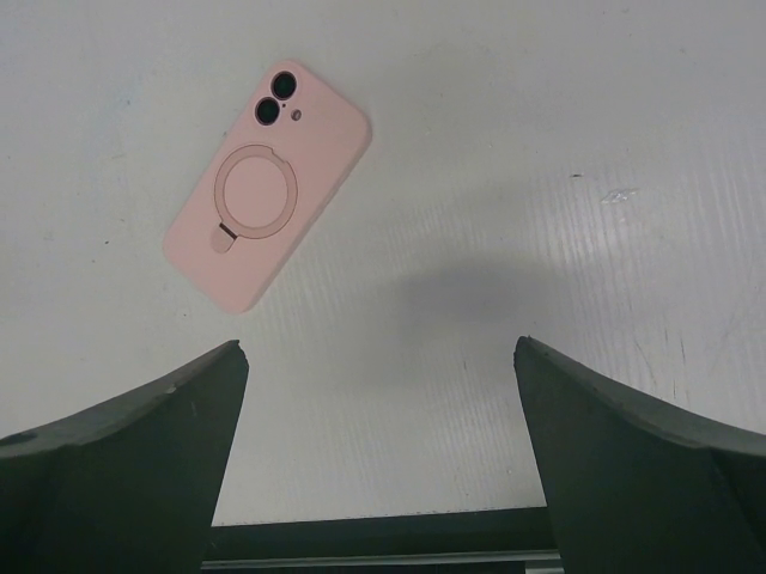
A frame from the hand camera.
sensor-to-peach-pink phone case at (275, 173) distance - 0.278 metres.
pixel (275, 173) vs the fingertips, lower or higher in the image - Higher.
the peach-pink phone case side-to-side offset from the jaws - Left: 0.064 metres.
